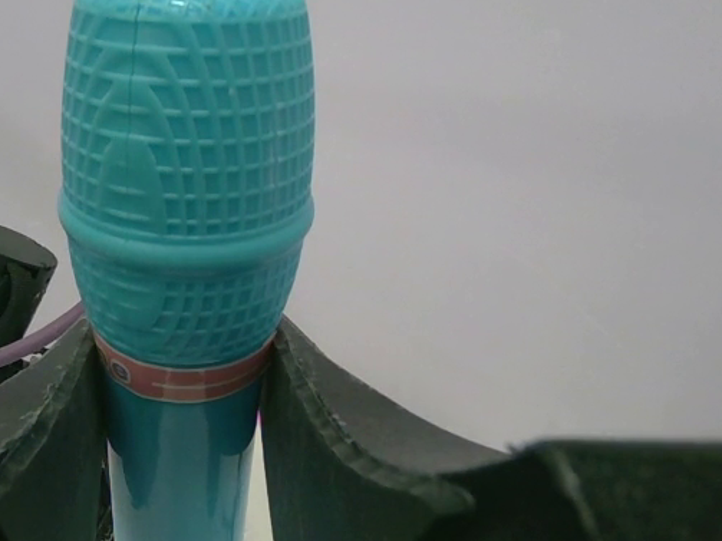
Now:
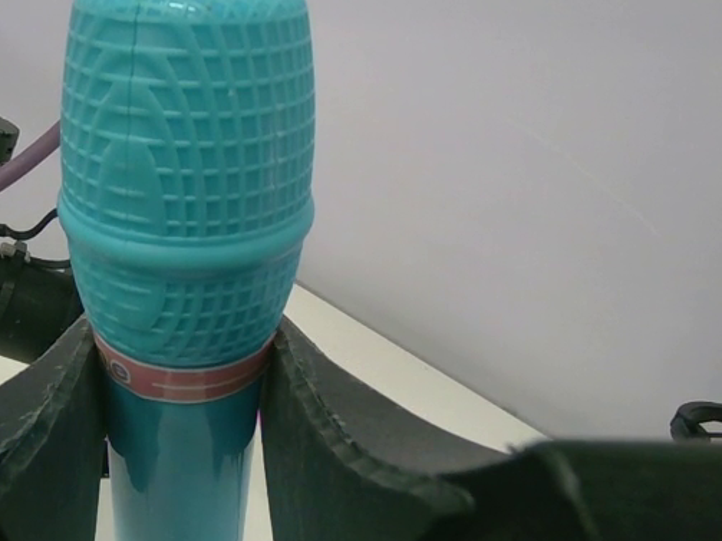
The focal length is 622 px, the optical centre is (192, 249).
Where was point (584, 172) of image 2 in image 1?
[569, 298]
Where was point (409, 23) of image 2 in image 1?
[407, 145]
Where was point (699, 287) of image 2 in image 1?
[677, 417]
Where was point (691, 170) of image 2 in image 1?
[665, 306]
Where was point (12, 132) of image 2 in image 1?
[51, 264]
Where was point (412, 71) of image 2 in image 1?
[409, 187]
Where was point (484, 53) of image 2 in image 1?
[475, 180]
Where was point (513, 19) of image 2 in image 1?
[501, 152]
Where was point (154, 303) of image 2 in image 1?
moved
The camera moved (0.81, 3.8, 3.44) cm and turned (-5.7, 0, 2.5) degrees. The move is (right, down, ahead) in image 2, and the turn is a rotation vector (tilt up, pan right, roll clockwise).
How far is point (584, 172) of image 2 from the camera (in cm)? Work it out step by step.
Match in image 1: (569, 298)
Lens distortion: small
Corrected for the turn = (569, 298) rotated by (5.7, 0, -2.5) degrees = (569, 220)
Parallax in y = 220 − 172 = 48 px
Pixels from centre = 220 − 249 = -29 px
Depth = (focal length × move down − pixels from centre × move ahead) / parallax = (622 × 3.8 − (-29) × 3.44) / 48 = (2363.6 − (-99.76)) / 48 = 2463.36 / 48 = 51.3 cm
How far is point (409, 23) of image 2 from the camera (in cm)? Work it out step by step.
Match in image 1: (407, 145)
Lens distortion: small
Corrected for the turn = (407, 145) rotated by (5.7, 0, -2.5) degrees = (406, 71)
Parallax in y = 71 − 23 = 48 px
Pixels from centre = 71 − 249 = -178 px
Depth = (focal length × move down − pixels from centre × move ahead) / parallax = (622 × 3.8 − (-178) × 3.44) / 48 = (2363.6 − (-612.32)) / 48 = 2975.92 / 48 = 62.0 cm
